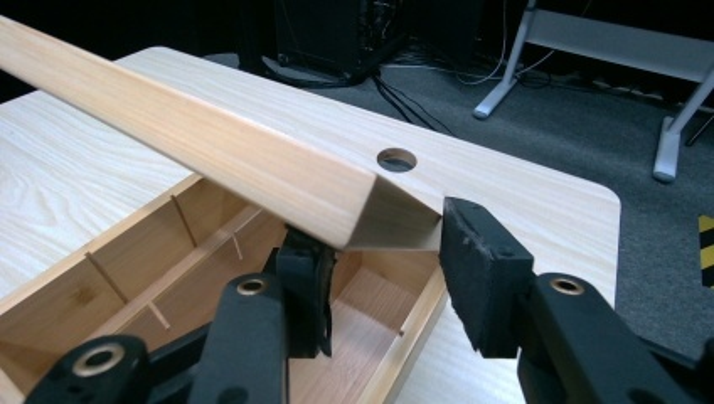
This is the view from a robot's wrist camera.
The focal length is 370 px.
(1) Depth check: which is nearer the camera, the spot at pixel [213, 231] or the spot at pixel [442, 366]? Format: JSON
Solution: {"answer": "spot at pixel [442, 366]"}
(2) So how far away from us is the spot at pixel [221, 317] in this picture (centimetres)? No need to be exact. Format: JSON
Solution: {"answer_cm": 6}
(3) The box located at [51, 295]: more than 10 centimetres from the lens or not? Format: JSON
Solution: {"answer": true}
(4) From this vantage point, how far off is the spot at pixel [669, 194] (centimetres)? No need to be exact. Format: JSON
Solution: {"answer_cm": 136}
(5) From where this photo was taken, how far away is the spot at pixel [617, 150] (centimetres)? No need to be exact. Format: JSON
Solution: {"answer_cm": 155}
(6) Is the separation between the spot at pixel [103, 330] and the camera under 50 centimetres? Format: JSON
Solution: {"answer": true}
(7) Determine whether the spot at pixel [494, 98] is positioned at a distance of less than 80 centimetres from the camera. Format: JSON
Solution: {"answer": false}
